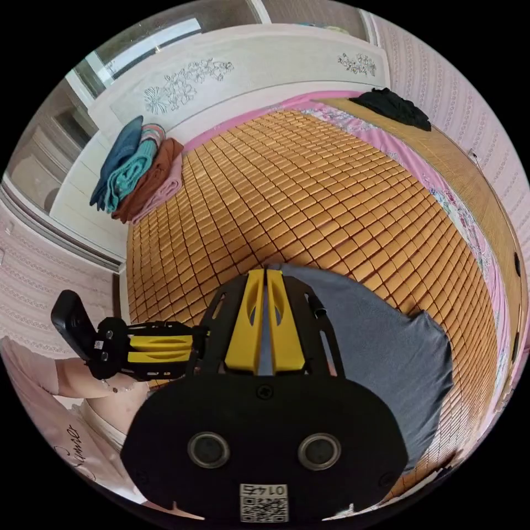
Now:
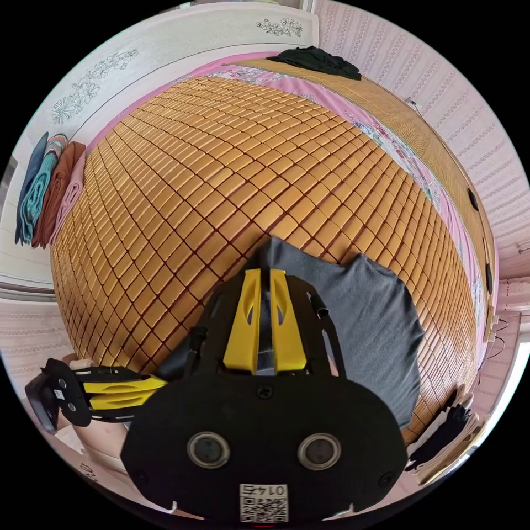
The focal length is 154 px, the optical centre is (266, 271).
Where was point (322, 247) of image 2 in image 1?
[398, 301]
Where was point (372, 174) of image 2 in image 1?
[439, 244]
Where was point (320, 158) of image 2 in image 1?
[404, 227]
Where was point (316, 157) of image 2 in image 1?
[402, 225]
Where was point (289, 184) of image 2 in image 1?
[382, 246]
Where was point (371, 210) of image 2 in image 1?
[434, 278]
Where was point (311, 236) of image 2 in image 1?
[392, 291]
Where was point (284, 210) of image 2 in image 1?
[377, 268]
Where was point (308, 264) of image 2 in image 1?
[387, 312]
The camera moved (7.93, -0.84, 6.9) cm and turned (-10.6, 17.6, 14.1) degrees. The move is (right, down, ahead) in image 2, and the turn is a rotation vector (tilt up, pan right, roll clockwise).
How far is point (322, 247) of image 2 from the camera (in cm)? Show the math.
Match in image 1: (398, 301)
Lens distortion: too large to triangulate
Depth by eye: about 19.3 cm
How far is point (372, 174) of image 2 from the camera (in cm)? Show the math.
Match in image 1: (439, 244)
Lens distortion: too large to triangulate
Depth by eye: about 21.6 cm
